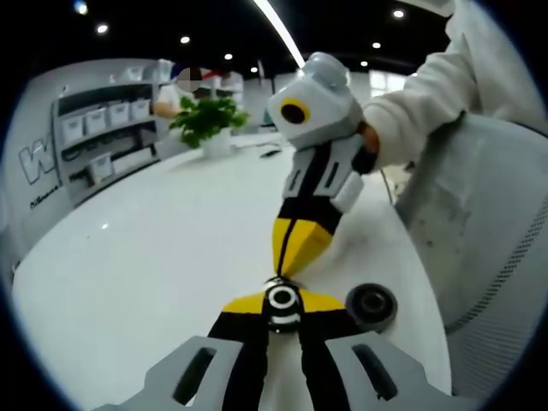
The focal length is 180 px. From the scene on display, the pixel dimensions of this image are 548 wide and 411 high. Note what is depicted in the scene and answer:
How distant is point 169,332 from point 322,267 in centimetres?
15.4

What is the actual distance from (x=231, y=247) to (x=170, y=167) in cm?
77.4

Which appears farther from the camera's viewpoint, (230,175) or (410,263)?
(230,175)

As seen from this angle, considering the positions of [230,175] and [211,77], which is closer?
[230,175]

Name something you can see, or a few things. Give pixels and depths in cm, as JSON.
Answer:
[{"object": "metal wheel", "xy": [283, 302], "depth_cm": 12.3}]

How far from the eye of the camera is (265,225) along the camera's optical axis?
0.24m

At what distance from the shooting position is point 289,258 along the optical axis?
5.44 inches

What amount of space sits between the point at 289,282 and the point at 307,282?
0.02 meters

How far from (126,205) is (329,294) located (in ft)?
1.76

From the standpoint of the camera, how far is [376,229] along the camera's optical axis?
0.21m

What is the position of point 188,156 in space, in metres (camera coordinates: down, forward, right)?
(-0.338, 1.002, -0.560)

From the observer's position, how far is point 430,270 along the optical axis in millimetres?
153

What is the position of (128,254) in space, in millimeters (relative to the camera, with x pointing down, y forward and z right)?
(65, 195, -222)

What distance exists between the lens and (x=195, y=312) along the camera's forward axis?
0.13m

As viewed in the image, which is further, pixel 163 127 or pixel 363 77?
pixel 363 77

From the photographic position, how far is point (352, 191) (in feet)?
0.42

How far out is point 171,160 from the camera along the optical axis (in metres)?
0.97

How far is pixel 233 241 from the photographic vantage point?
217 mm
